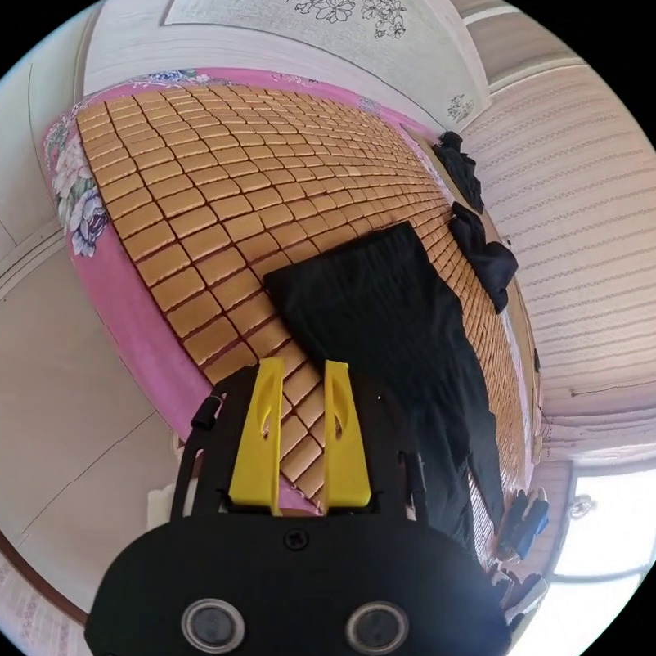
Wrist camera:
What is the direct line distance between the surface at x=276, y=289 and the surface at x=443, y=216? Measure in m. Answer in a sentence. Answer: The direct distance between the surface at x=276, y=289 and the surface at x=443, y=216 works out to 0.735 metres.
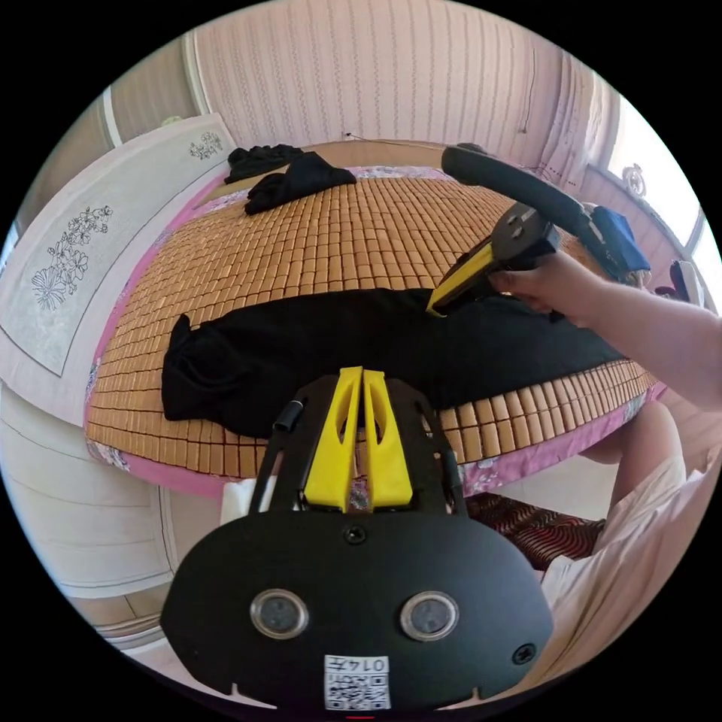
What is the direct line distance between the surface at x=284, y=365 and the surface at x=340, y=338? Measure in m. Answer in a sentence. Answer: The direct distance between the surface at x=284, y=365 and the surface at x=340, y=338 works out to 0.095 metres.
